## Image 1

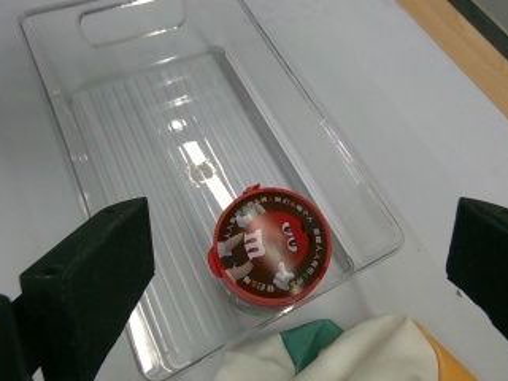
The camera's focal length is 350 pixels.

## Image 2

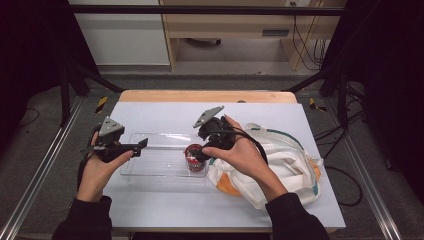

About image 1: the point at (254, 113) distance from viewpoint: 0.314 metres.
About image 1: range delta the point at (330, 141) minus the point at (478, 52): -0.092 metres.
